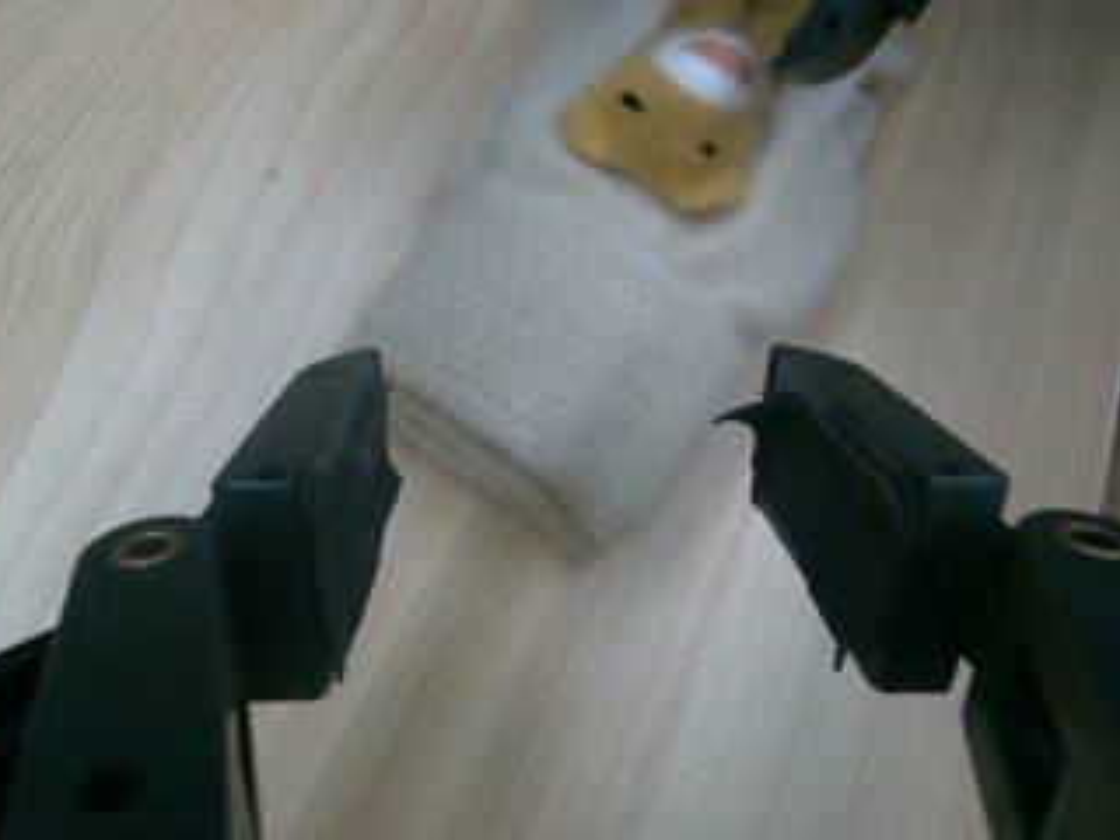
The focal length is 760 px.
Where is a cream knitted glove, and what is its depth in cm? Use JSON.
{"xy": [572, 316], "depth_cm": 15.2}
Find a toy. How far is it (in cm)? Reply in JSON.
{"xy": [663, 124], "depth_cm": 15.6}
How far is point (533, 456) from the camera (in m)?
0.15
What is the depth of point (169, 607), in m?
0.07
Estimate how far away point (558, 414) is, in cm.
15.0
